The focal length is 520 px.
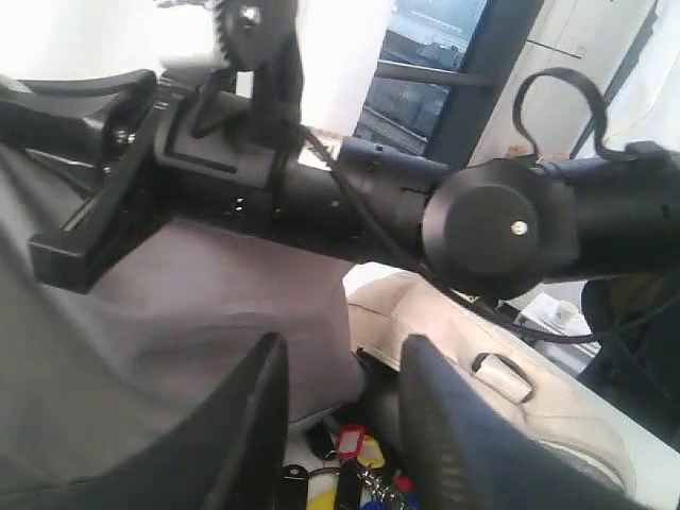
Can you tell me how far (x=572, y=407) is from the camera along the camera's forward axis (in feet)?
1.33

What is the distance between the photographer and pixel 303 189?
23.1 cm

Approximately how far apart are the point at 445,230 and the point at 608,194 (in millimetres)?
81

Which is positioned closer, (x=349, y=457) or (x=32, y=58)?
(x=349, y=457)

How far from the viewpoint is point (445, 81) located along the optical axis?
6.818ft

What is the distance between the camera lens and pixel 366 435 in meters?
0.42

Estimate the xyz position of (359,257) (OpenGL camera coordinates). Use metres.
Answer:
(0.010, -0.013, -0.247)

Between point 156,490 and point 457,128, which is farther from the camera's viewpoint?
point 457,128

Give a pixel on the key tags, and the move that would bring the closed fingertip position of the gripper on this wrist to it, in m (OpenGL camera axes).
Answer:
(352,442), offset (0.009, -0.134, -0.292)

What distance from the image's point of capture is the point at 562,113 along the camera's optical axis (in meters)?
2.75

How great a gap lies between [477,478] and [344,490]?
1.139 feet

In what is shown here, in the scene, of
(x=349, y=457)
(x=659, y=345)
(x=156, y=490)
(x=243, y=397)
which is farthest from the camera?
(x=659, y=345)

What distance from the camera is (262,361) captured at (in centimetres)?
10.0

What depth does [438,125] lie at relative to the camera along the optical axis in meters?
2.50

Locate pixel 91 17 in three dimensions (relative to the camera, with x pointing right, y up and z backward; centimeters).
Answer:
(-26.9, 23.3, -57.7)

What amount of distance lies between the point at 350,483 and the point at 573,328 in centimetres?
176.1

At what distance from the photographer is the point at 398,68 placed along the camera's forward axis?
178.7 cm

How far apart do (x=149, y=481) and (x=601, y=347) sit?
44.78 inches
